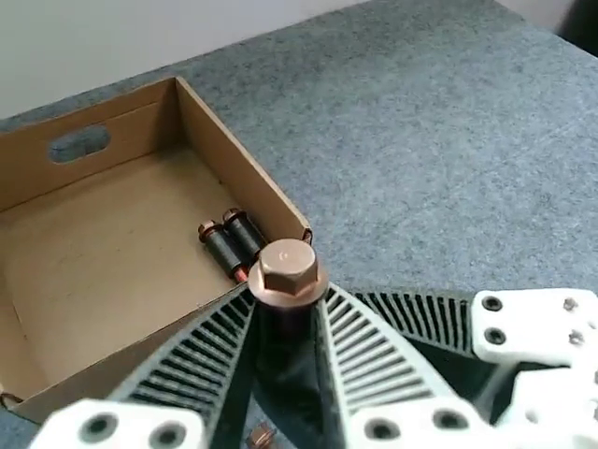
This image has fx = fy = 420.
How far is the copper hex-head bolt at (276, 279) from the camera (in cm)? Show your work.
Real size ≈ 2.0 cm
Opposite edges: (251, 291), (317, 260)
Size in the image = √((317 − 251)² + (291 − 260)²) = 73 px
Distance from the camera = focal length × real size / size in the image = 420 × 2.0 / 73 = 11.5 cm
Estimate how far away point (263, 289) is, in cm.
11.6
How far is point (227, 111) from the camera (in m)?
0.425
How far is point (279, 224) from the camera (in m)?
0.295
